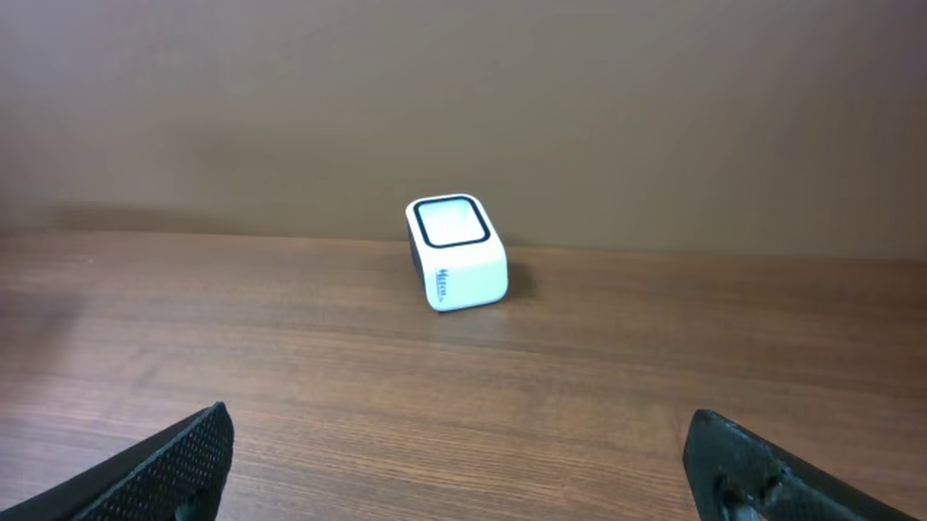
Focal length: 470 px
**Say whether the white barcode scanner is less than 0.6m from the pincer tips.**
yes

